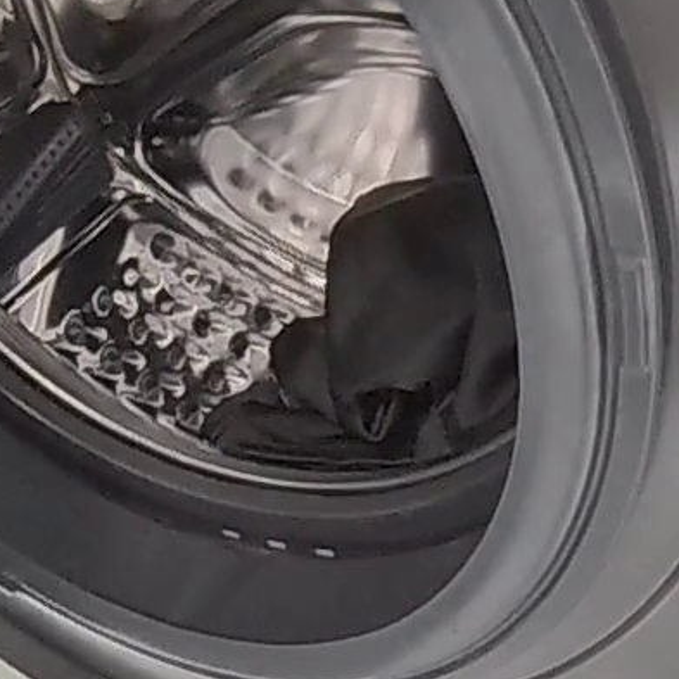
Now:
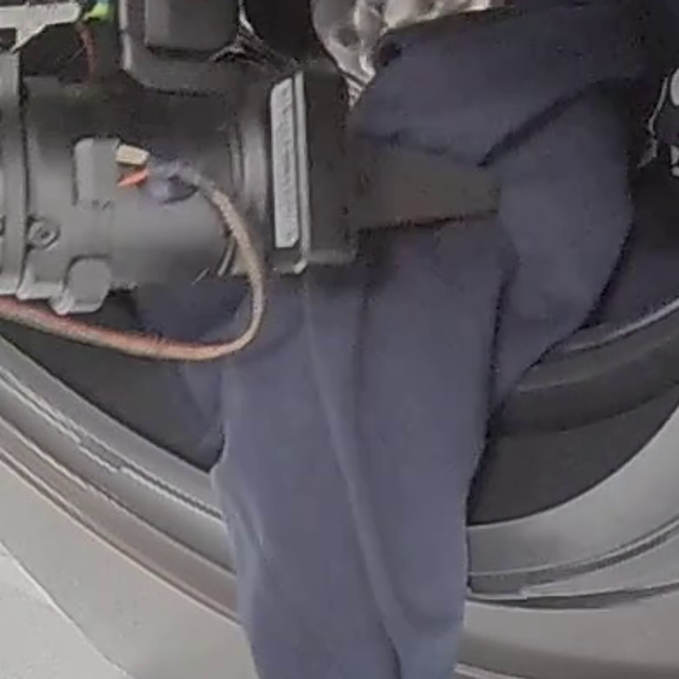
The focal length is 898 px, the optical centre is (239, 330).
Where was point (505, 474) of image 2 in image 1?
[364, 591]
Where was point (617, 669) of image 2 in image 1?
out of view
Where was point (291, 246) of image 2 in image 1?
moved
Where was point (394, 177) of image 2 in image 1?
moved
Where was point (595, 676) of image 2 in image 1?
out of view
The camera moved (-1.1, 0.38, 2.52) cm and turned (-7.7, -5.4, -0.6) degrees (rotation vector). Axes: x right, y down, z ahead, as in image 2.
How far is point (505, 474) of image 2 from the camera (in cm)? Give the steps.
Match in image 1: (364, 591)
Lens distortion: too large to triangulate
Depth by eye ~ 24.3 cm
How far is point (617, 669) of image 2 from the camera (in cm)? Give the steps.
Match in image 1: out of view, so can't triangulate
Depth by eye ~ 21.9 cm
